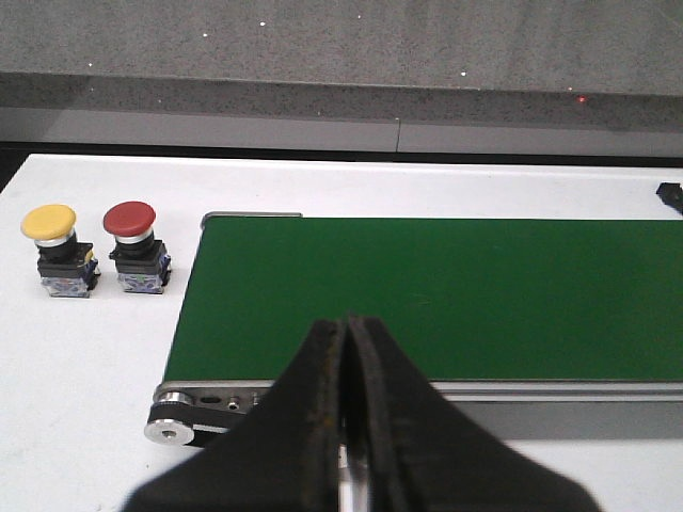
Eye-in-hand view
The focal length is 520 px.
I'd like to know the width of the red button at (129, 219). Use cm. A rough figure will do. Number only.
4
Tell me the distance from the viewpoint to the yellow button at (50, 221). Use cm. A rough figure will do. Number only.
40
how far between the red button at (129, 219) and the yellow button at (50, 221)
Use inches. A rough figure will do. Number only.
2
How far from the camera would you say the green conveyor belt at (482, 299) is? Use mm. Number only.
364
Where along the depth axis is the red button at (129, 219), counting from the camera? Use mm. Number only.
403
